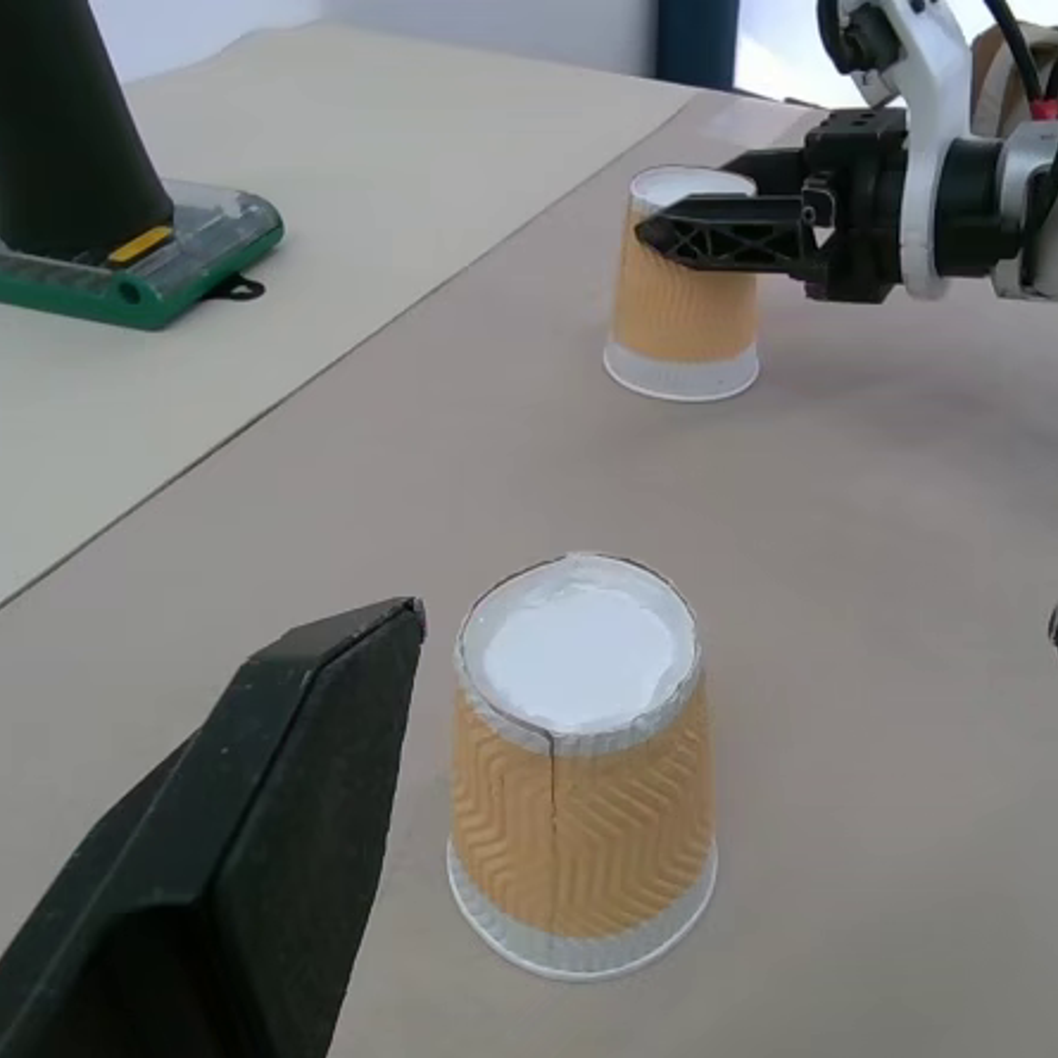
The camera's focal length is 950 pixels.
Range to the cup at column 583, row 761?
around 18.2 cm
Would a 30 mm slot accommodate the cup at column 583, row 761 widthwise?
no
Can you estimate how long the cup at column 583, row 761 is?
around 10.3 cm
